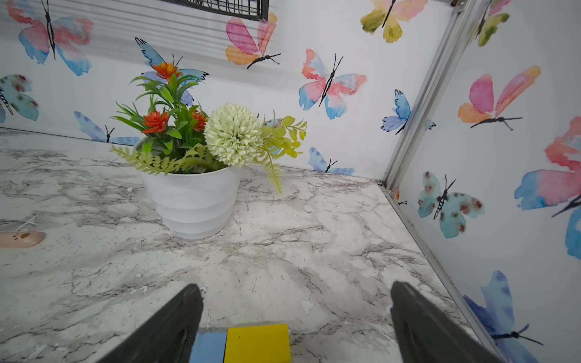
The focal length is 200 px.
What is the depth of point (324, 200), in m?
0.426
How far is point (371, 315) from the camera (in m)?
0.248
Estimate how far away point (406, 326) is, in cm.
8.5
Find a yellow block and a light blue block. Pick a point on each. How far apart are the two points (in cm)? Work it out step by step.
Yellow block: at (255, 344), depth ~ 19.2 cm
Light blue block: at (208, 348), depth ~ 18.5 cm
Offset across the image ~ 4.1 cm
Depth offset = 19.2 - 18.5 = 0.7 cm
Straight-line distance = sqrt(offset across the image**2 + depth offset**2) = sqrt(4.1**2 + 0.7**2) = 4.2 cm
